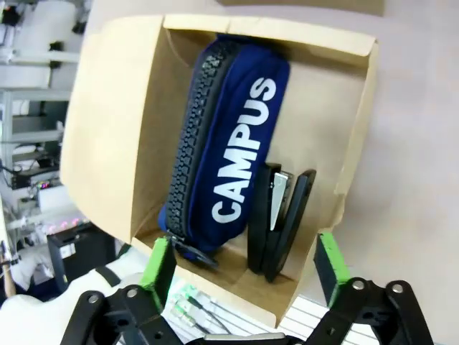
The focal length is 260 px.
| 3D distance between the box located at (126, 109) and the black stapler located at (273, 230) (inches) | 7.5 |
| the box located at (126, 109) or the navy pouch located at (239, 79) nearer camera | navy pouch |
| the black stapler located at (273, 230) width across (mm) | 48 |
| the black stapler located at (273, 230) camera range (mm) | 246 |
